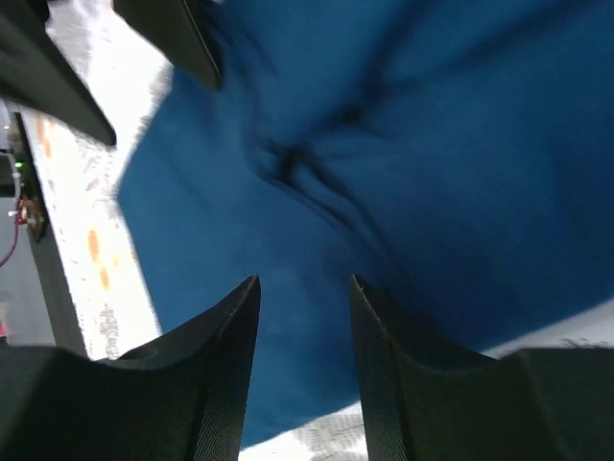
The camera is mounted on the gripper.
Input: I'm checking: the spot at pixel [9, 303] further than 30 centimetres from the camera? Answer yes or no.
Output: Yes.
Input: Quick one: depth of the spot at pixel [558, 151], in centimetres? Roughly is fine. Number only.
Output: 11
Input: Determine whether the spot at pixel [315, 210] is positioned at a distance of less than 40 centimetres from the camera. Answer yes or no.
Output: Yes.
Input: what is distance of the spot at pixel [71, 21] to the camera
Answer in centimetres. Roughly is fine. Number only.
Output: 37
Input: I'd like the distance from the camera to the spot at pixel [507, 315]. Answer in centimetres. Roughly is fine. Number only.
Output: 12
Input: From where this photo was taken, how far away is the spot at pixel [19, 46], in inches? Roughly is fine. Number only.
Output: 5
